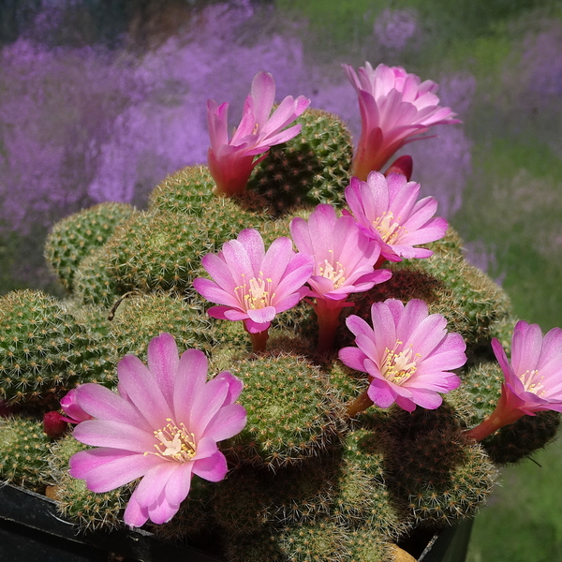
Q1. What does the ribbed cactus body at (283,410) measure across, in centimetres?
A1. That'd be about 2.6 centimetres.

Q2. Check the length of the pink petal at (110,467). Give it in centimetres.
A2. Around 2.0 centimetres long.

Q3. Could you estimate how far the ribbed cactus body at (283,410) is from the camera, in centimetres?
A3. 22.5 centimetres.

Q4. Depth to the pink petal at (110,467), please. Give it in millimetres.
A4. It's roughly 204 millimetres from the lens.

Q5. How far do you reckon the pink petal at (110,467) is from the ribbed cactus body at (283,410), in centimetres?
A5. About 4.4 centimetres apart.

